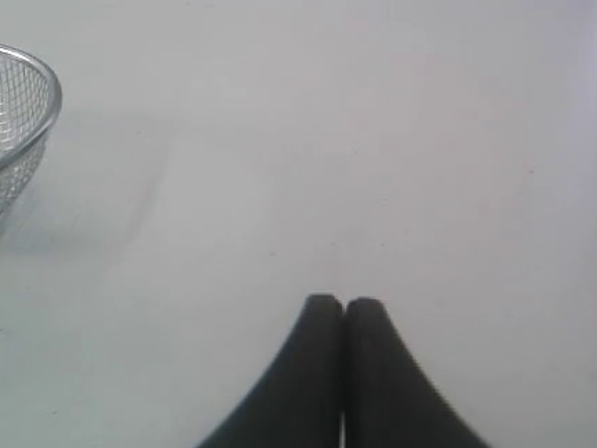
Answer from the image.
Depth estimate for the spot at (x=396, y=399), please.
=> Estimated at 82 mm.
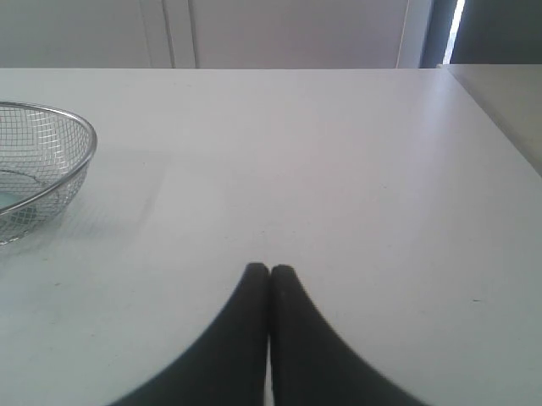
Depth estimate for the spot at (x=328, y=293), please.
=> Estimated at 315 mm.
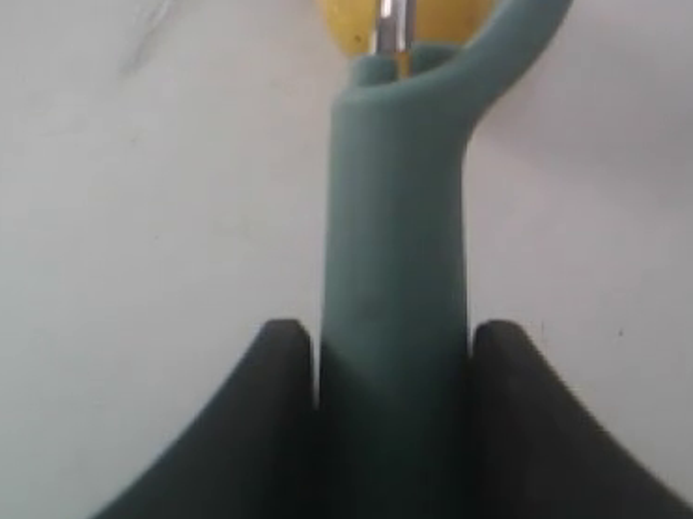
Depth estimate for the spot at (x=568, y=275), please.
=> Estimated at 322 mm.
